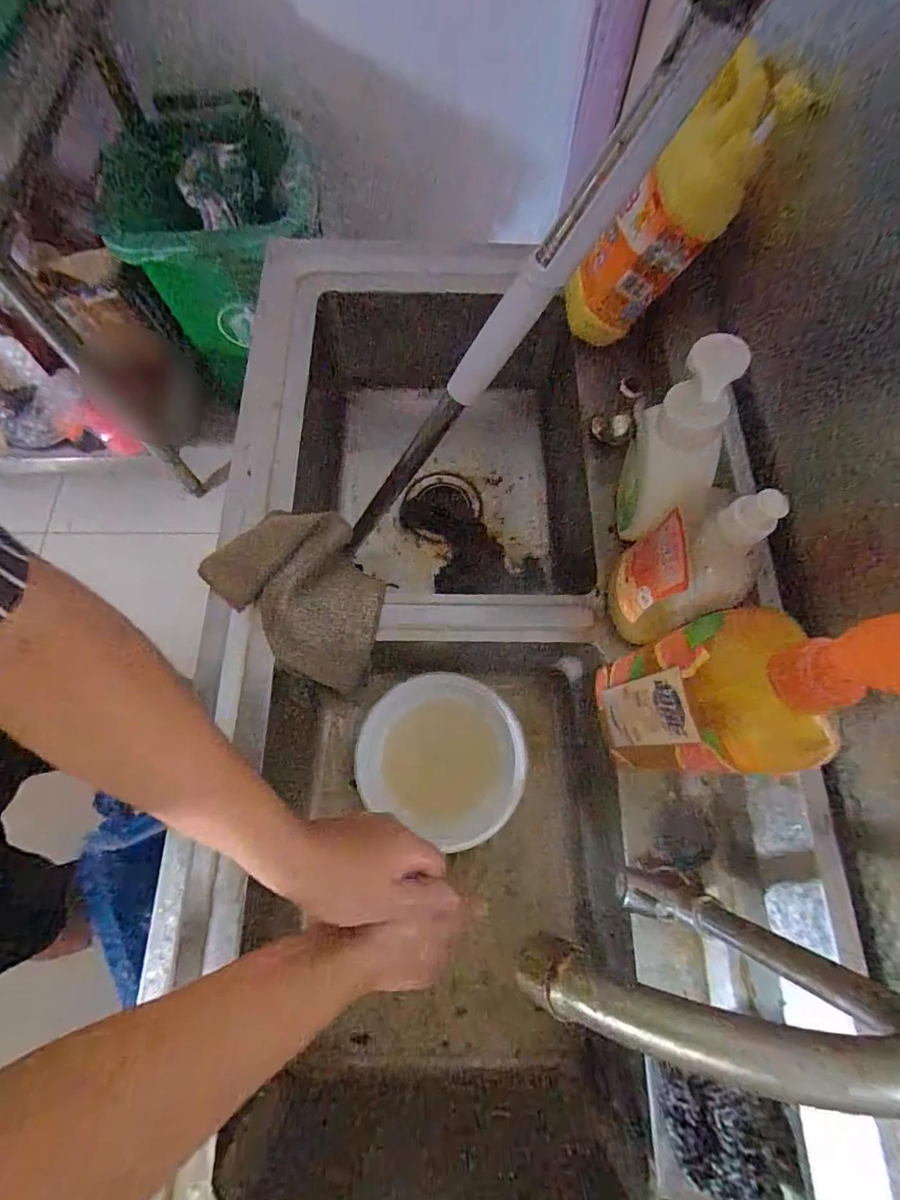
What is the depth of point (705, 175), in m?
0.427
